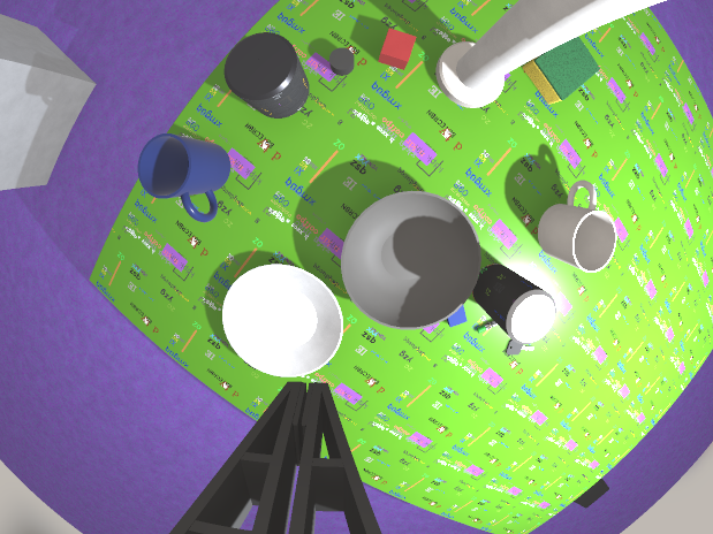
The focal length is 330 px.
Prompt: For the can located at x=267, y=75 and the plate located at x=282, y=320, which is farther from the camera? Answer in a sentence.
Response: The plate is the more distant one.

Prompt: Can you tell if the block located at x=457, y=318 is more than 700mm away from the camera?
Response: no

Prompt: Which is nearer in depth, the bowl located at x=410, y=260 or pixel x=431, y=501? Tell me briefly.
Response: The bowl located at x=410, y=260, it seems.

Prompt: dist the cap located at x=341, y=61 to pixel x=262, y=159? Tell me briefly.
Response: Approximately 157mm.

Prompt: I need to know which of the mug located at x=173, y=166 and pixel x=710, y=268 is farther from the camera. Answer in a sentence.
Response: Pixel x=710, y=268 is further.

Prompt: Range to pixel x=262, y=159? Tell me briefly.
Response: Depth: 397mm.

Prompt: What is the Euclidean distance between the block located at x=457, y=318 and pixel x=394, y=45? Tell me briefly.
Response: Approximately 362mm.

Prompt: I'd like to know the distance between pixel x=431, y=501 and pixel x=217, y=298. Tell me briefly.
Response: Looks like 581mm.

